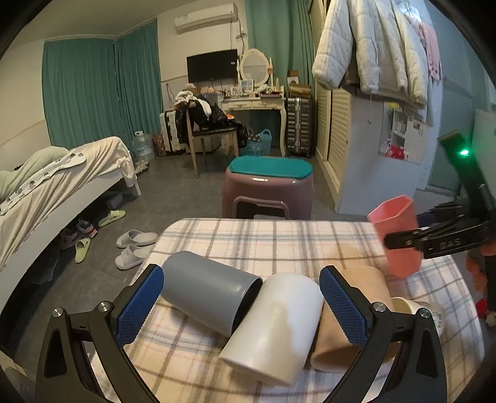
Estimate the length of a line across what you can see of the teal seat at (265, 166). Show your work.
True span ≈ 30.8 cm
Endpoints: (230, 163), (312, 170)
Apparent span = √((312 - 230)² + (170 - 163)²) = 82 px
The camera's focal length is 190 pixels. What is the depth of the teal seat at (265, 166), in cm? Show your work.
Depth = focal length · true span / apparent span = 190 · 30.8 / 82 = 71.4 cm
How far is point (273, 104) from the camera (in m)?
1.849
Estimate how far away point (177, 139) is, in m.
2.391
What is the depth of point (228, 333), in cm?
14.9
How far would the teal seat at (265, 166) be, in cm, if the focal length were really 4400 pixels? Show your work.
Depth = focal length · true span / apparent span = 4400 · 30.8 / 82 = 1652.7 cm
